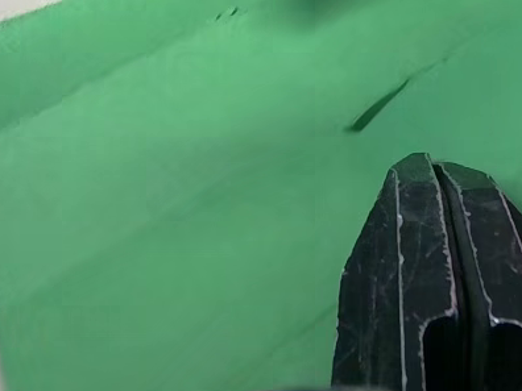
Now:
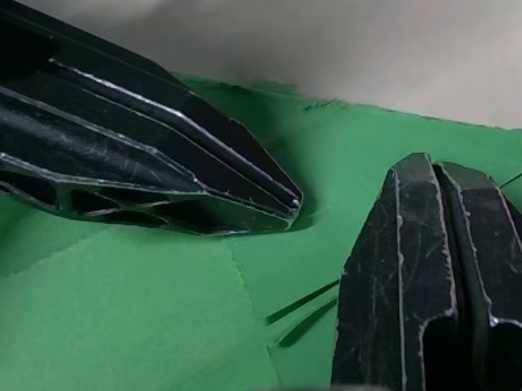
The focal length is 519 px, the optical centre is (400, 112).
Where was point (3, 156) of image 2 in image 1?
moved
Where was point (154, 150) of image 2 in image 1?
moved
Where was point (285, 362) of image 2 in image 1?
out of view
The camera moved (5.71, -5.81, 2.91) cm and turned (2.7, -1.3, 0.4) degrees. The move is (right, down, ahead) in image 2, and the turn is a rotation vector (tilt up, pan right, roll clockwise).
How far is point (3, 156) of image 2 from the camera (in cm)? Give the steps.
Match in image 1: it moved, so can't triangulate
Depth by eye ≈ 8.4 cm
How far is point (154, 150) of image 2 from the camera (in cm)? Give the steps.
Match in image 1: it moved, so can't triangulate
Depth by eye ≈ 8.9 cm
